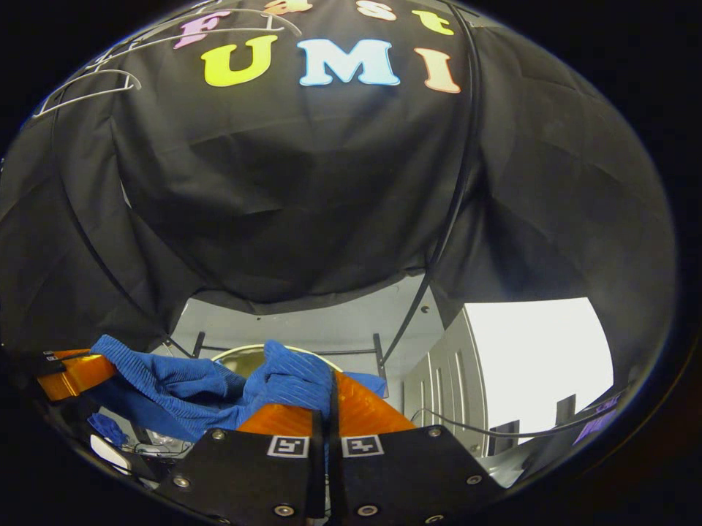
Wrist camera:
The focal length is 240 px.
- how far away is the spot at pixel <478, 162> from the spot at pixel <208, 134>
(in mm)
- around 1033 mm
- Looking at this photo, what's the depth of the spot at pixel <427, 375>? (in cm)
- around 54.4 cm
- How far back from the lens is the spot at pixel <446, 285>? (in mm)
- around 1139 mm
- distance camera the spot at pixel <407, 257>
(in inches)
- around 41.1 in
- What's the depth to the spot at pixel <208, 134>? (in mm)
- around 533 mm
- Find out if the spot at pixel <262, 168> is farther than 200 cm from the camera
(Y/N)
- N
